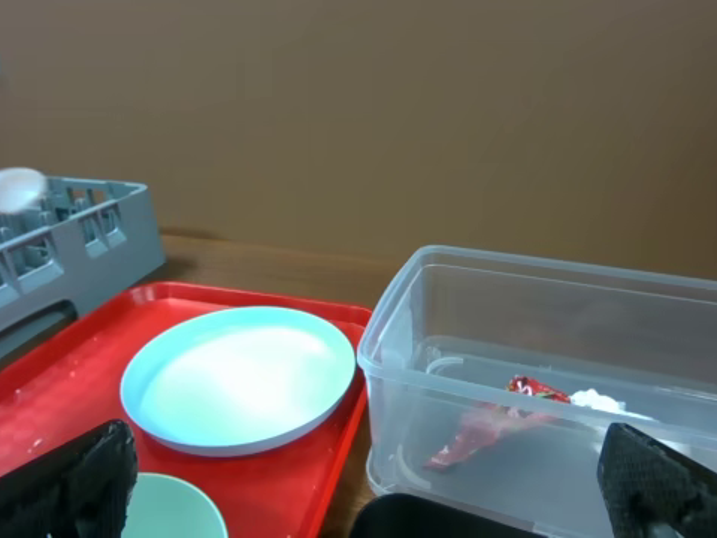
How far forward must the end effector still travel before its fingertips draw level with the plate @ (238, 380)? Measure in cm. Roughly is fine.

25 cm

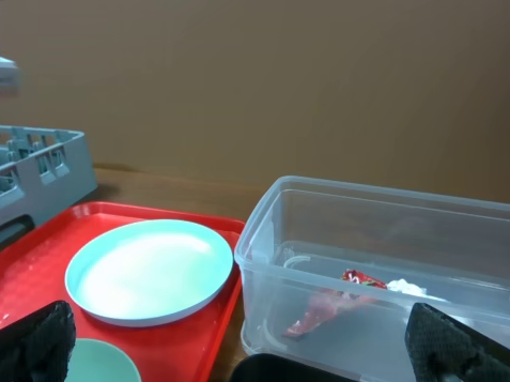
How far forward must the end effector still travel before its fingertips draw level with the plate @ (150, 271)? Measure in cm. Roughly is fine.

26 cm

